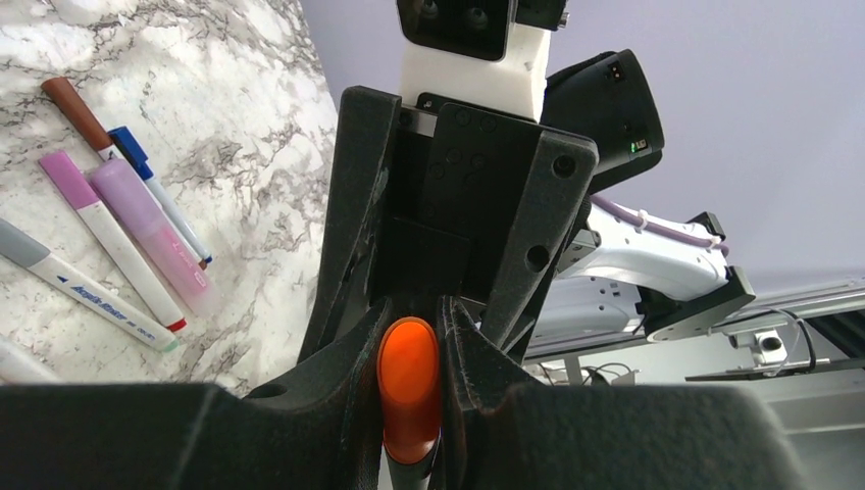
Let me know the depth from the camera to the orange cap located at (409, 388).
Maybe 10.3 cm.
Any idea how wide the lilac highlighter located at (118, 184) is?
The lilac highlighter located at (118, 184): about 2.2 cm.
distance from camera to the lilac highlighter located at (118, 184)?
Maybe 25.5 cm.
